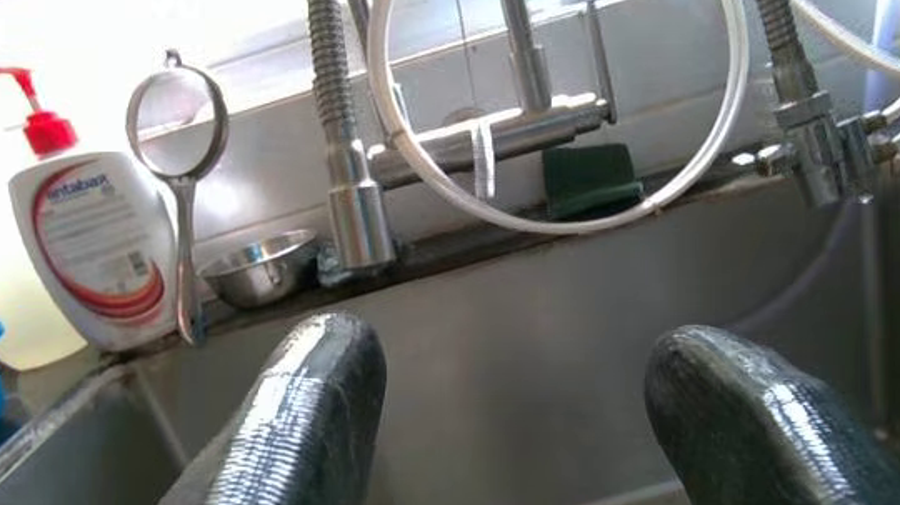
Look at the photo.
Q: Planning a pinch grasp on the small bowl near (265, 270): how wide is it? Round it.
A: 3 inches.
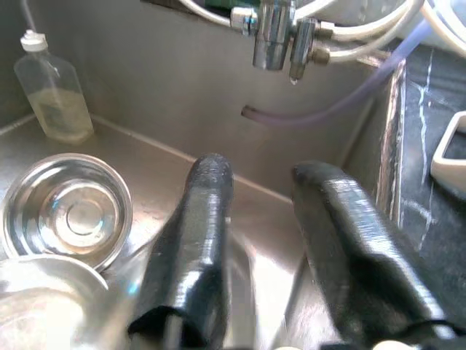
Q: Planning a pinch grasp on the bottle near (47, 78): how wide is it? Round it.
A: 3 inches.
